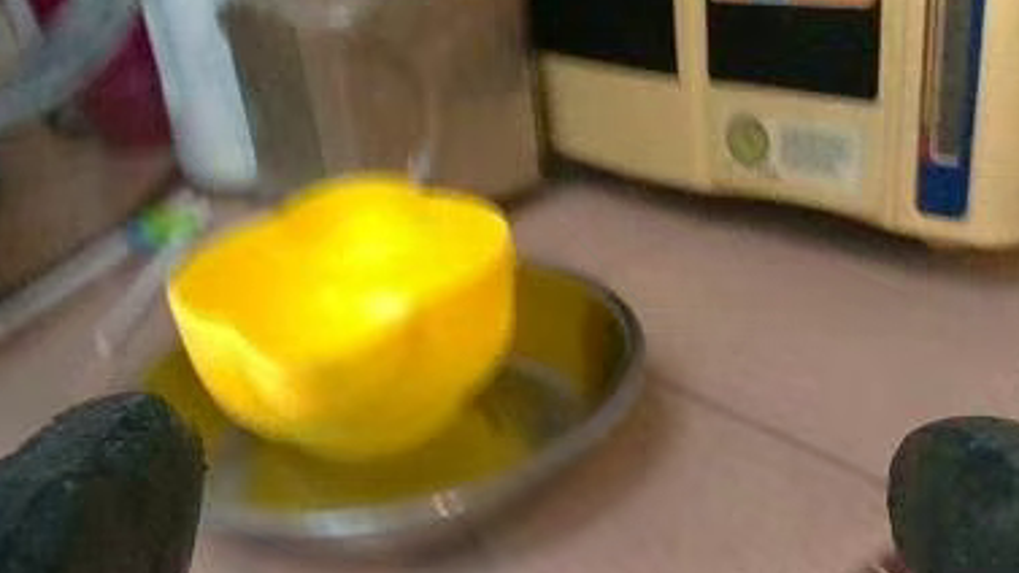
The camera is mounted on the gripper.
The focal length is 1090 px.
**Distance of the yellow bowl at 374,368 from the lens? Tell me briefly.**
Maybe 285 mm.

**how wide the yellow bowl at 374,368 is? Tell me briefly.**
99 mm

